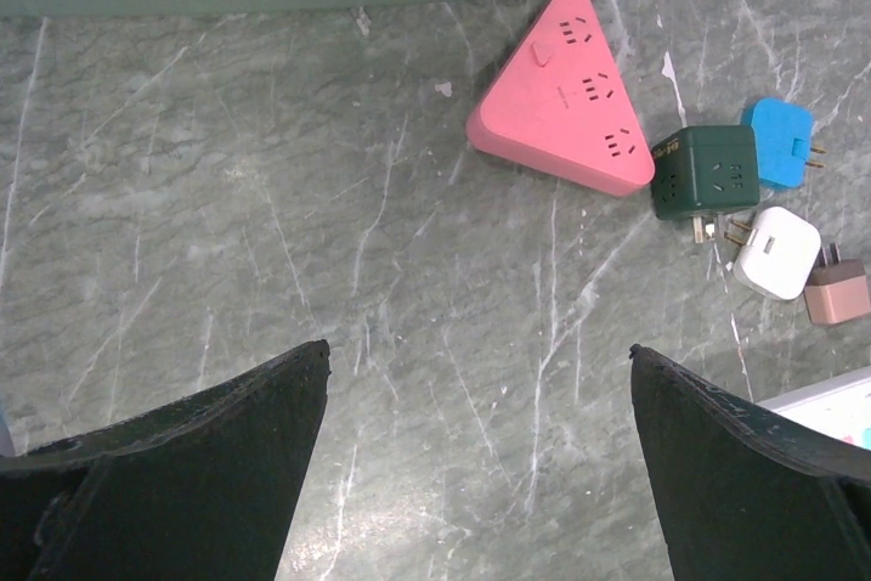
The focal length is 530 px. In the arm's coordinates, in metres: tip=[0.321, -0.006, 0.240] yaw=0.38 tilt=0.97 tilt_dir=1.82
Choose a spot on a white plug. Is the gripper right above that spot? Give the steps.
White plug: pixel (774, 264)
Going straight down, the gripper lands at: (434, 338)
Error right in the image ~ 0.261 m
Error up in the image ~ 0.058 m
Image right, in the arm's axes = (cos(yaw), sin(yaw)) = (cos(0.38), sin(0.38)) = (0.929, 0.371)
Image up, in the arm's axes = (-sin(yaw), cos(yaw)) = (-0.371, 0.929)
Move = error right * image right + error up * image up = 0.261 * (0.929, 0.371) + 0.058 * (-0.371, 0.929) = (0.221, 0.151) m
Target = tip + move = (0.321, -0.006) + (0.221, 0.151) = (0.542, 0.145) m
Distance to move = sqrt(0.221**2 + 0.151**2) = 0.268 m
Lined up (within 0.02 m)? 0.268 >= 0.02, so no
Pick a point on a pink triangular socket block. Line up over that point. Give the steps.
Pink triangular socket block: pixel (552, 119)
Going straight down, the gripper lands at: (434, 338)
Error right in the image ~ 0.073 m
Error up in the image ~ 0.146 m
Image right, in the arm's axes = (cos(yaw), sin(yaw)) = (cos(0.38), sin(0.38)) = (0.929, 0.371)
Image up, in the arm's axes = (-sin(yaw), cos(yaw)) = (-0.371, 0.929)
Move = error right * image right + error up * image up = 0.073 * (0.929, 0.371) + 0.146 * (-0.371, 0.929) = (0.014, 0.163) m
Target = tip + move = (0.321, -0.006) + (0.014, 0.163) = (0.335, 0.157) m
Distance to move = sqrt(0.014**2 + 0.163**2) = 0.164 m
Lined up before the move (within 0.02 m)? 0.164 >= 0.02, so no
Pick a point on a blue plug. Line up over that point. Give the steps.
Blue plug: pixel (781, 122)
Going straight down, the gripper lands at: (434, 338)
Error right in the image ~ 0.268 m
Error up in the image ~ 0.171 m
Image right, in the arm's axes = (cos(yaw), sin(yaw)) = (cos(0.38), sin(0.38)) = (0.929, 0.371)
Image up, in the arm's axes = (-sin(yaw), cos(yaw)) = (-0.371, 0.929)
Move = error right * image right + error up * image up = 0.268 * (0.929, 0.371) + 0.171 * (-0.371, 0.929) = (0.186, 0.258) m
Target = tip + move = (0.321, -0.006) + (0.186, 0.258) = (0.507, 0.252) m
Distance to move = sqrt(0.186**2 + 0.258**2) = 0.318 m
Lined up before the move (within 0.02 m)? 0.318 >= 0.02, so no
